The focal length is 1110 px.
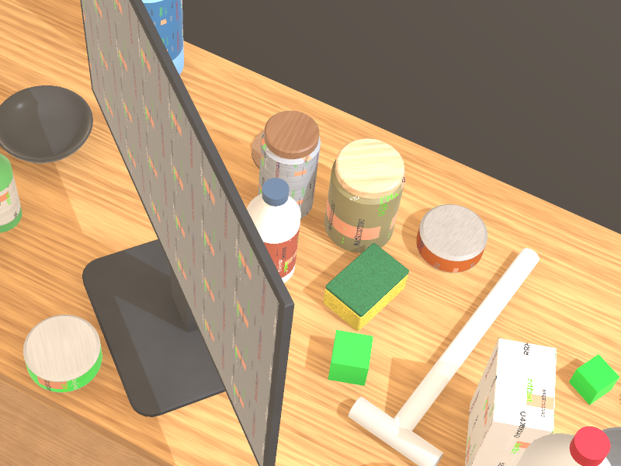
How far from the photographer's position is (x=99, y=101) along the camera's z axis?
131.3 cm

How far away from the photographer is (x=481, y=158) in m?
1.901

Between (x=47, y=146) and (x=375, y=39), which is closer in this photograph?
(x=47, y=146)

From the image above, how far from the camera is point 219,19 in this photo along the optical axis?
1.960 metres

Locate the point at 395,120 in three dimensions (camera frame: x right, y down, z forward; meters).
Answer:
(0.147, -0.195, 1.934)

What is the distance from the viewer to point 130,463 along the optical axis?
1.884m

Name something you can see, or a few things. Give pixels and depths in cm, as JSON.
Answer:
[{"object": "can", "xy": [63, 353], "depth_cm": 124.0}, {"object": "jar", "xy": [291, 155], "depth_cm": 129.3}]

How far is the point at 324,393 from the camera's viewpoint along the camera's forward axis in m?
1.275

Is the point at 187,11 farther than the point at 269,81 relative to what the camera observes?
Yes

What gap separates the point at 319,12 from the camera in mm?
1827

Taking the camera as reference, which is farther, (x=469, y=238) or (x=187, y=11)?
(x=187, y=11)

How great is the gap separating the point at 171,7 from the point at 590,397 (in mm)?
701

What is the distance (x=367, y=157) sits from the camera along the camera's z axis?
1.310m

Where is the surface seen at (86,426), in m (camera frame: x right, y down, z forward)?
(-0.252, 0.217, 1.256)

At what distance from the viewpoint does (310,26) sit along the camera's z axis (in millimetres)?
1861

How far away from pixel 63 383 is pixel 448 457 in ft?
1.425

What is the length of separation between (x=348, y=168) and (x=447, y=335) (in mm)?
232

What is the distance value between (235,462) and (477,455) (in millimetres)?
262
